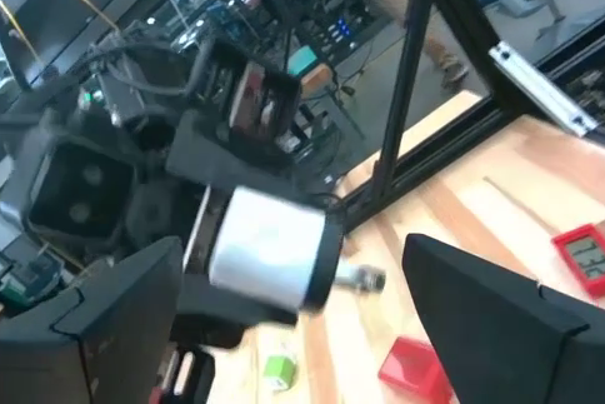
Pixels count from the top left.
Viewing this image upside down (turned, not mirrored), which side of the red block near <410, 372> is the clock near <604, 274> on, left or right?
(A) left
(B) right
(A)
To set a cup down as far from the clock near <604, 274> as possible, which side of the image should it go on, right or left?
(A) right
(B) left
(B)
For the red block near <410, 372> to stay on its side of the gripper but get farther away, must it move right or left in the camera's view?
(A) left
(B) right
(B)
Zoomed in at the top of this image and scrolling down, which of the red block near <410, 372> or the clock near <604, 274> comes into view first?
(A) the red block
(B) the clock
(B)
